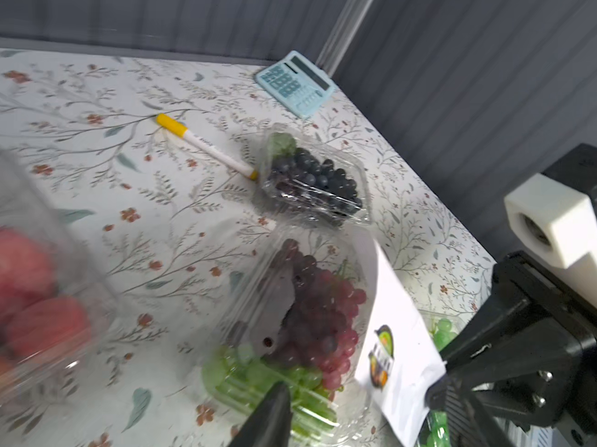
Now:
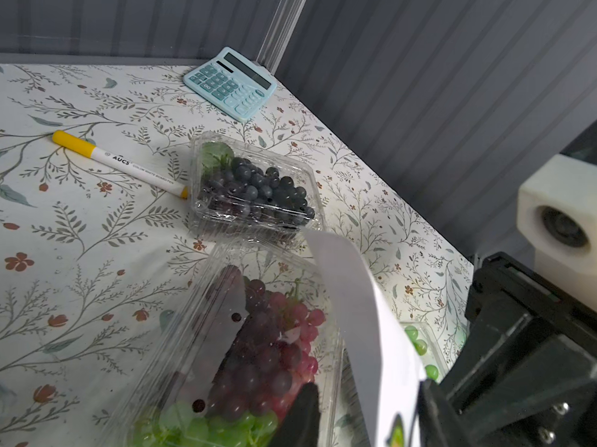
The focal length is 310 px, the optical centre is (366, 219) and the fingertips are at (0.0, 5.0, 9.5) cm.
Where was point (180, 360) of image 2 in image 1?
[249, 313]
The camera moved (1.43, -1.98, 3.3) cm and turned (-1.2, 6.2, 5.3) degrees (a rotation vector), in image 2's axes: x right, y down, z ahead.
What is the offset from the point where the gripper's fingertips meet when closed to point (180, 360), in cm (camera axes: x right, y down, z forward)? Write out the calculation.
In image 1: (249, 313)
Lens distortion: small
Without the rotation = (249, 313) rotated by (1.2, -6.2, -5.3) degrees = (219, 323)
Disparity in x = 219 − 180 = 39 px
Pixels from centre = 219 − 366 = -147 px
Depth = (focal length × move right − pixels from centre × move ahead) / disparity = (310 × 1.43 − (-147) × 3.3) / 39 = (443.3 − (-485.1)) / 39 = 928.4 / 39 = 23.8 cm
Right of the camera ≈ -14.3 cm
Down from the camera ≈ 10.2 cm
Offset = (right, down, depth) − fingertips = (-14.3, 10.2, 23.8) − (0.0, 5.0, 9.5) = (-14.3, 5.2, 14.3) cm
If I closed now, would that point be between the fingertips? no
